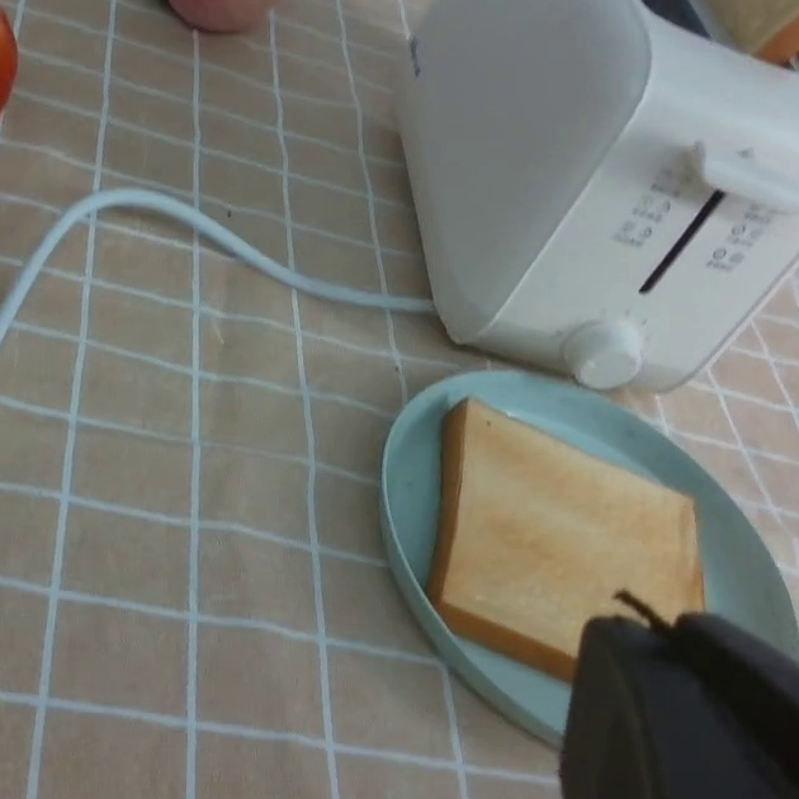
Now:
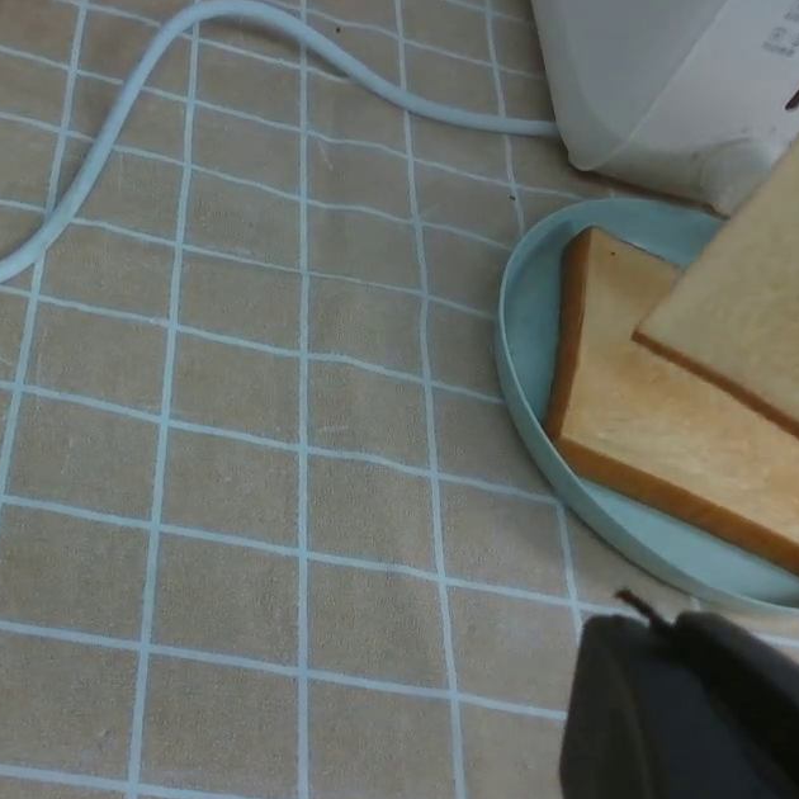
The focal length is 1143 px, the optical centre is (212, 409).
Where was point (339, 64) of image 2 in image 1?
[228, 245]
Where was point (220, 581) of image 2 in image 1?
[107, 756]
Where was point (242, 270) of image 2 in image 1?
[134, 441]
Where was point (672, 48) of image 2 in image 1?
[530, 235]
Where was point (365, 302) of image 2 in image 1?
[254, 471]
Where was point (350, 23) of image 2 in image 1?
[239, 207]
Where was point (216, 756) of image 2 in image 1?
out of view
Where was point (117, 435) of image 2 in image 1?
[5, 608]
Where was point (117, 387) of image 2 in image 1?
[7, 559]
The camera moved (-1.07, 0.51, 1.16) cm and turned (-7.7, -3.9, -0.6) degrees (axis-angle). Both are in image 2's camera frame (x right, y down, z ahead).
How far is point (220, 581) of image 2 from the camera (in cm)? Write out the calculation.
In image 1: (107, 756)
Lens distortion: small
Without the rotation = (107, 756) rotated by (7.7, 3.9, 0.6) degrees = (185, 592)
Shift in x = 185 - 220 = -35 px
Pixels from centre = 185 - 212 = -27 px
Depth = (focal length · move right - pixels from centre · move ahead) / shift = (1143 · (-1.07) - (-27) · 1.16) / (-35) = (-1223.01 - (-31.32)) / (-35) = -1191.69 / (-35) = 34.0 cm
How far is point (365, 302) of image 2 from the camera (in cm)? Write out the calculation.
In image 1: (254, 471)
Lens distortion: small
Without the rotation = (254, 471) rotated by (7.7, 3.9, 0.6) degrees = (333, 318)
Shift in x = 333 - 365 = -32 px
Pixels from centre = 333 - 212 = 121 px
Depth = (focal length · move right - pixels from centre · move ahead) / shift = (1143 · (-1.07) - 121 · 1.16) / (-32) = (-1223.01 - 140.36) / (-32) = -1363.37 / (-32) = 42.6 cm
